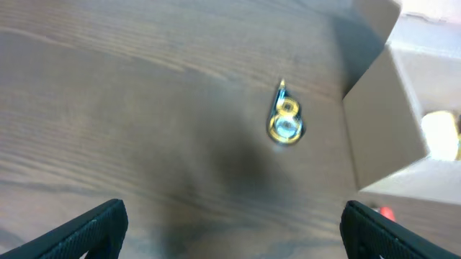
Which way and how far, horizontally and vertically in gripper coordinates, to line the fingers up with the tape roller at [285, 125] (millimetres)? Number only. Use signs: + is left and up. -64, -48
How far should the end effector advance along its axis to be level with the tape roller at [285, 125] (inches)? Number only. 7.4
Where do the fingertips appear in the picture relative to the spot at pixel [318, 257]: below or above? above
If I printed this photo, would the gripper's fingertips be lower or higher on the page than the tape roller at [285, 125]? lower
